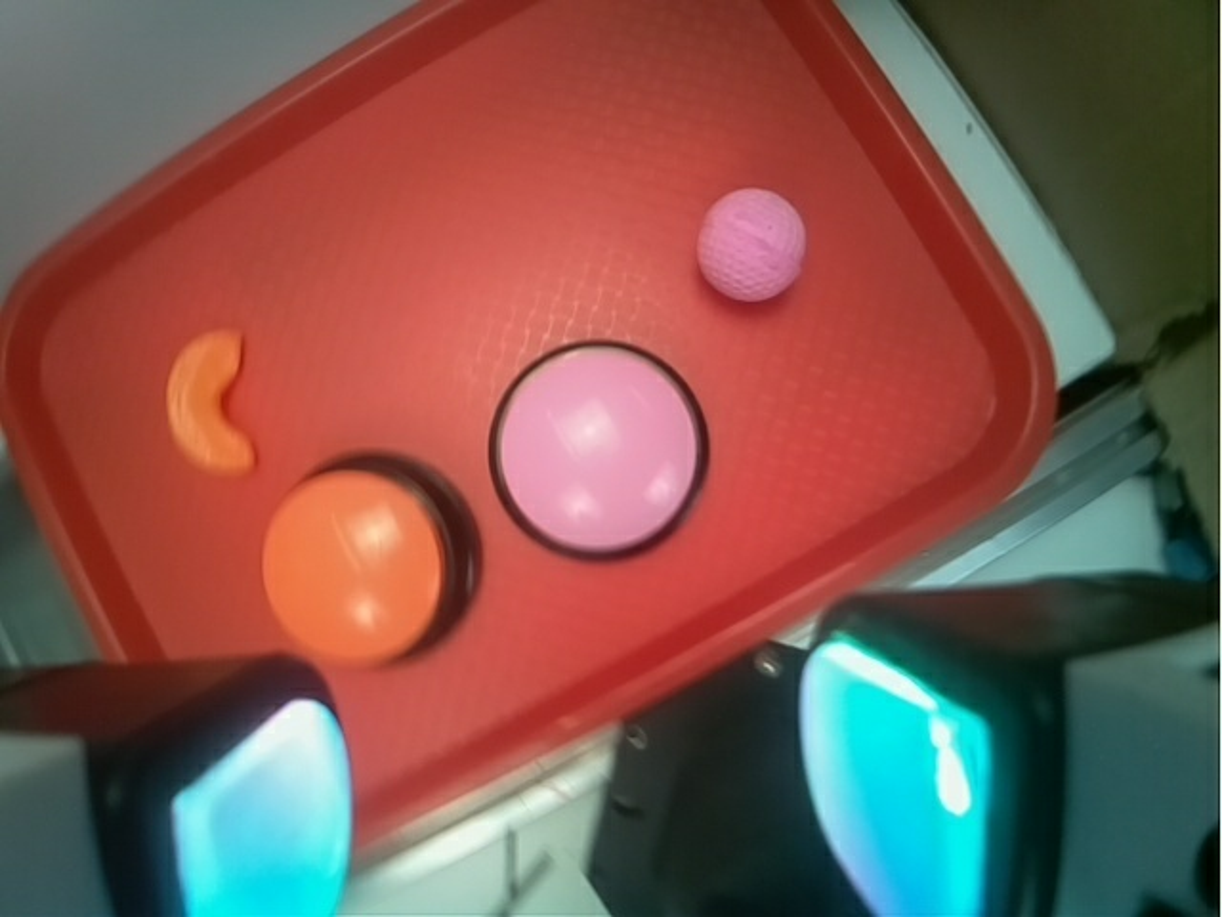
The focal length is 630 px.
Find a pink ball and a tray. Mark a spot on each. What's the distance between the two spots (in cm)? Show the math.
Pink ball: at (753, 234), depth ≈ 22.3 cm
Tray: at (478, 195), depth ≈ 27.1 cm
Difference in the image plane ≈ 11.2 cm
Depth difference = 27.1 - 22.3 = 4.8 cm
Distance = √(difference in the image plane² + depth difference²) = √(11.2² + 4.8²) = 12.2 cm
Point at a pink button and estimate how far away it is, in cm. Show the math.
Location: (600, 430)
Opposite edges: (493, 448), (703, 448)
Size in pixels = 703 - 493 = 210 px
Real size ≈ 7.8 cm
Distance = focal length × real size / size in pixels = 630 × 7.8 / 210 = 23.4 cm
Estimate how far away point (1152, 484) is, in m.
0.252
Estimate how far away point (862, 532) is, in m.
0.254
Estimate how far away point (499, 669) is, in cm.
26.5
